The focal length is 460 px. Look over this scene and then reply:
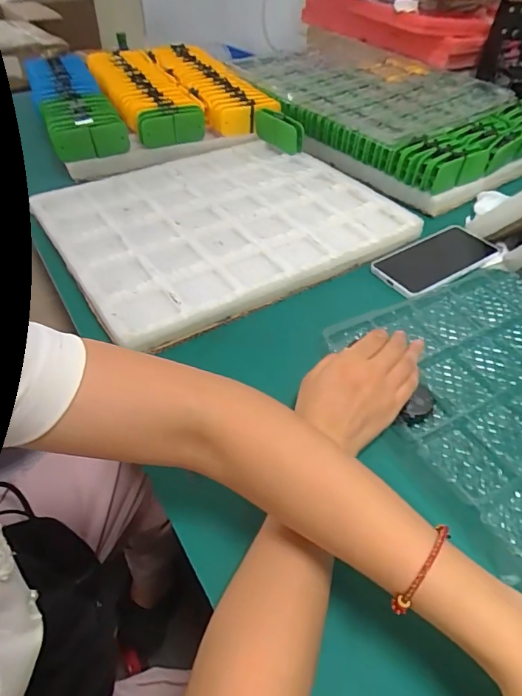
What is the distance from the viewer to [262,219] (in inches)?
24.18

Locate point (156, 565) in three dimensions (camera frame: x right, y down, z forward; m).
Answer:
(-0.177, 0.369, 0.777)

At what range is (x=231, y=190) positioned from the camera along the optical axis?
0.663 metres

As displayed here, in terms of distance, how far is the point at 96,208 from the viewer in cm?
62.1

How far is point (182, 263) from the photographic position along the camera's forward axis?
53.6cm

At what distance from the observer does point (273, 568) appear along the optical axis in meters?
0.285

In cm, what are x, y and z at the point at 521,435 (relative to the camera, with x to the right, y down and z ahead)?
(23.7, 8.0, 41.6)

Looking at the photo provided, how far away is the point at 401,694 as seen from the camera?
0.928 feet

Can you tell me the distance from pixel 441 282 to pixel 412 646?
38.7cm

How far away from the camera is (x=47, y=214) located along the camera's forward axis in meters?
0.602

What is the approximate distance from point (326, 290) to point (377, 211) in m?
0.152

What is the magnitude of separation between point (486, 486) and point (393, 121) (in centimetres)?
58.1

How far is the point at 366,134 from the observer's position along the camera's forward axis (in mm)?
694

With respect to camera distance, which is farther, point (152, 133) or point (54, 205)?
point (152, 133)

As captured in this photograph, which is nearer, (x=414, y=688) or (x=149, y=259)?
(x=414, y=688)

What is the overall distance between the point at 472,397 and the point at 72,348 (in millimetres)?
369

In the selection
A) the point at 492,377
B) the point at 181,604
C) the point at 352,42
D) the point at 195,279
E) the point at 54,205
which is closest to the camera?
the point at 492,377

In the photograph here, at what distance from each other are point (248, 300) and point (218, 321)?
0.041 metres

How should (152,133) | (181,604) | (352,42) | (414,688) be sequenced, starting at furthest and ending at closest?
(352,42)
(181,604)
(152,133)
(414,688)

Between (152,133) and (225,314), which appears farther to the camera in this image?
(152,133)

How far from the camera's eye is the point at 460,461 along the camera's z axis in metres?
0.392

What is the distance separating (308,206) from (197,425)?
1.549ft

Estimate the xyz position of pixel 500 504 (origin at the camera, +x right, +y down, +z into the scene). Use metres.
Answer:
(0.193, 0.126, 0.369)
